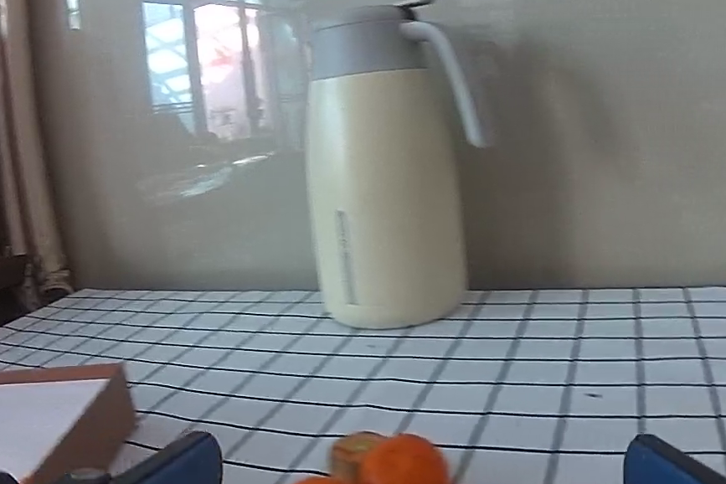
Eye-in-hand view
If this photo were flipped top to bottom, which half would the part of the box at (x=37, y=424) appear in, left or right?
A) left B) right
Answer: A)
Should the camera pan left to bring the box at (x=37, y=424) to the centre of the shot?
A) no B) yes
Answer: B)
